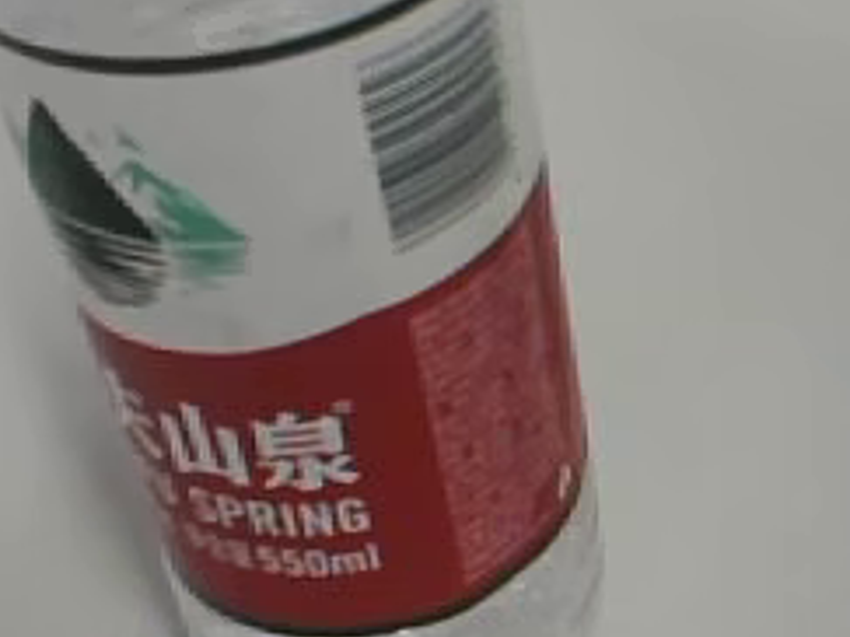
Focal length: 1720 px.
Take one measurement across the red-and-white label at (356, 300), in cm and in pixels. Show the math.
True span ≈ 5.6 cm
Edge pixels: (96, 348), (557, 264)
Span in pixels = √((557 − 96)² + (348 − 264)²) = 469 px
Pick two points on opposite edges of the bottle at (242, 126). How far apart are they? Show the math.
True span ≈ 5.7 cm
Edge pixels: (24, 163), (531, 79)
Span in pixels = √((531 − 24)² + (163 − 79)²) = 514 px
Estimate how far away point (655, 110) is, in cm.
38.0
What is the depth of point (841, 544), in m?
0.27
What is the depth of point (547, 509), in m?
0.23
